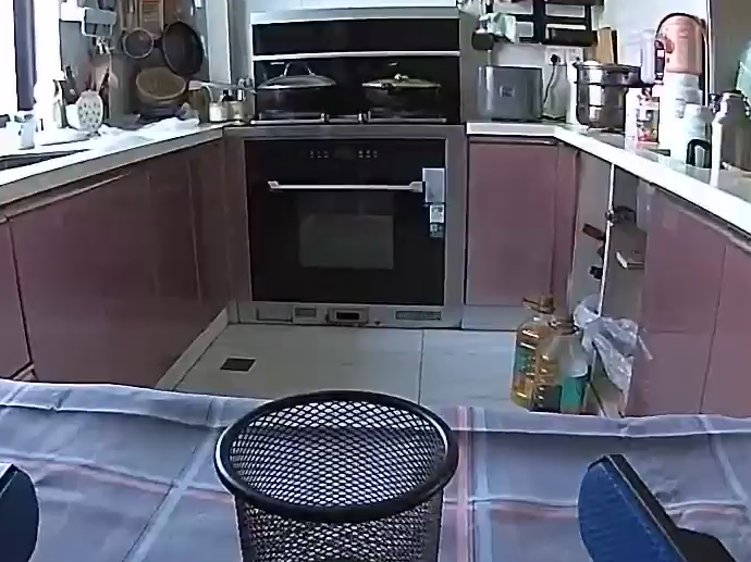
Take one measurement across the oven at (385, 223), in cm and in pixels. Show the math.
Actual span: about 81.4 cm
Opposite edges: (248, 220), (463, 225)
Span in the image = sqrt((463 - 248)^2 + (225 - 220)^2) = 215 px
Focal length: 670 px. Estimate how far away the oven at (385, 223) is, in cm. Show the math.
Depth = focal length * actual span / span in the image = 670 * 81.4 / 215 = 253.7 cm
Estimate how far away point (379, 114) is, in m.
2.512
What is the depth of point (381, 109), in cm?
251.2
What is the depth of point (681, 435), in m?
0.378
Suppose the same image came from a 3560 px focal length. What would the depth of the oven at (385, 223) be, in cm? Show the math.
Depth = focal length * actual span / span in the image = 3560 * 81.4 / 215 = 1347.8 cm
